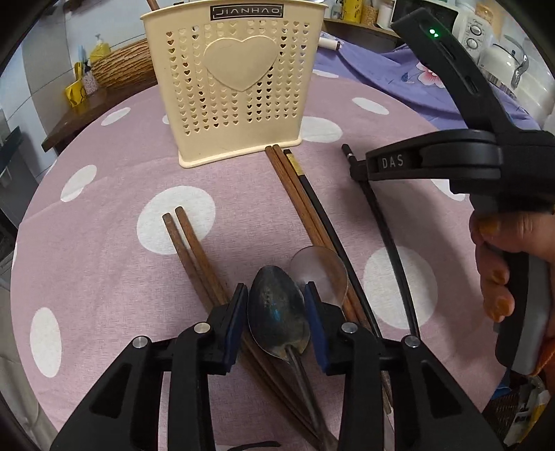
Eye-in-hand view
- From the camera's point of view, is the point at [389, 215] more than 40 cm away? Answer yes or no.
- no
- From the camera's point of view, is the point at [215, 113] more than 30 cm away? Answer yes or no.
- no
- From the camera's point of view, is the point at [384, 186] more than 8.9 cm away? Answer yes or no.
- yes
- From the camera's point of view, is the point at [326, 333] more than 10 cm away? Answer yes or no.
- no
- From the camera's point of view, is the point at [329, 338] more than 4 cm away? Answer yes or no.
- yes
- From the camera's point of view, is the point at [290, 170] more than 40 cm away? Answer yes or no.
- no
